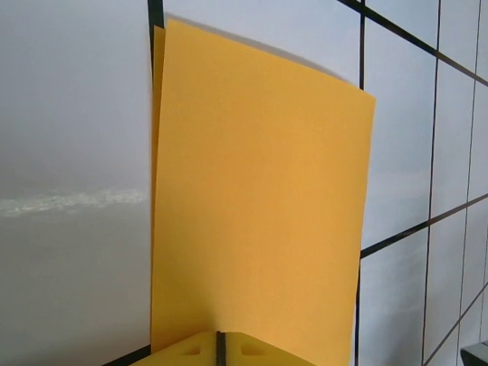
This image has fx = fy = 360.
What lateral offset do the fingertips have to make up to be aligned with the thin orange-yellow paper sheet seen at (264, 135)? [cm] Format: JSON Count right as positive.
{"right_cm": 1.3}
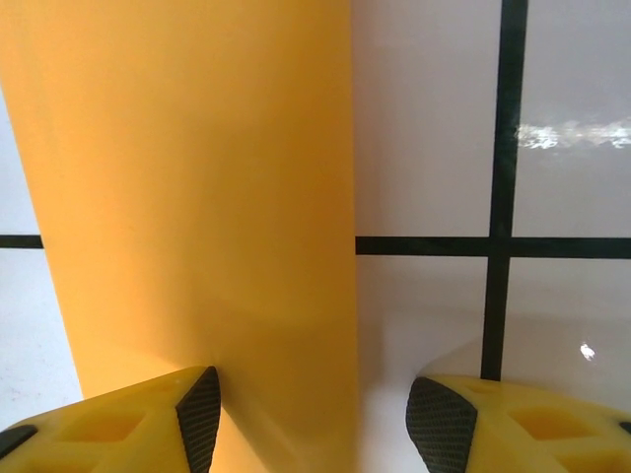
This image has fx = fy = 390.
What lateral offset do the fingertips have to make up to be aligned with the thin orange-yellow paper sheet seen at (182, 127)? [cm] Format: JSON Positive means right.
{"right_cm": -2.6}
